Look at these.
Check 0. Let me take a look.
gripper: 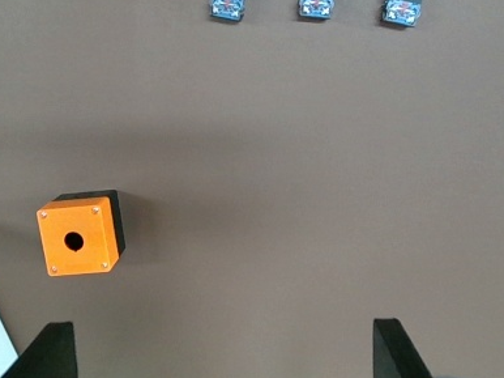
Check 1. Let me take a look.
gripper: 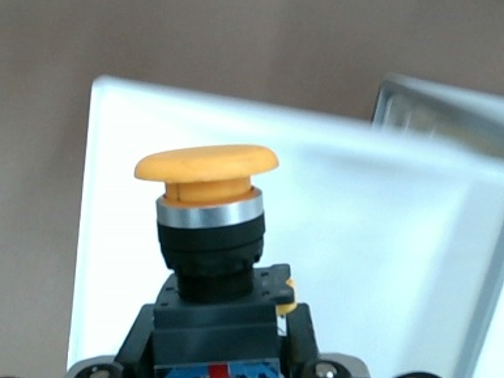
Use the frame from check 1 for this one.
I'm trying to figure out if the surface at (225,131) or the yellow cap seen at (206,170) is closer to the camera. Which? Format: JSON {"value": "yellow cap seen at (206,170)"}
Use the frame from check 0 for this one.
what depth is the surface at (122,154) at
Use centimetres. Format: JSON {"value_cm": 60.2}
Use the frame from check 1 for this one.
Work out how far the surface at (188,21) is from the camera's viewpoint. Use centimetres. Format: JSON {"value_cm": 44.0}
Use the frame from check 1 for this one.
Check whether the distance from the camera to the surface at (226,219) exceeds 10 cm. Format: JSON {"value": true}
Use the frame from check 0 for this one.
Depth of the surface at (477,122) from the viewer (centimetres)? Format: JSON {"value_cm": 57.7}
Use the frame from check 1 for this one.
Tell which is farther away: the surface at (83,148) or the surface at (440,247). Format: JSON {"value": "surface at (83,148)"}
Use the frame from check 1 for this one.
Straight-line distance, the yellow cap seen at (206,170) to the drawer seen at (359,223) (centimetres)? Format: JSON {"value_cm": 15.5}
